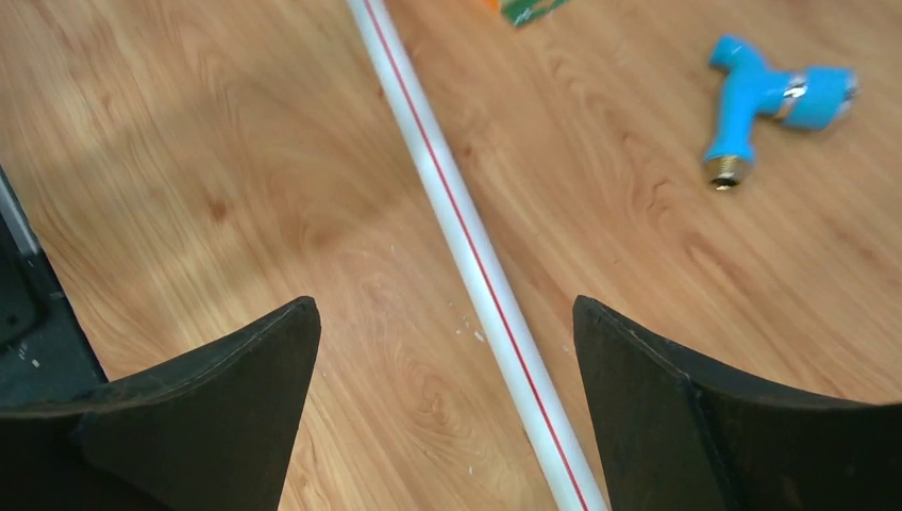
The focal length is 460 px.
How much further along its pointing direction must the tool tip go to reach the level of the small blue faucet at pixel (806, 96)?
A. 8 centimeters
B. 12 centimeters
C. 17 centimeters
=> C
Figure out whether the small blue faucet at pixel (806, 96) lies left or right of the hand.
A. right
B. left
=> A
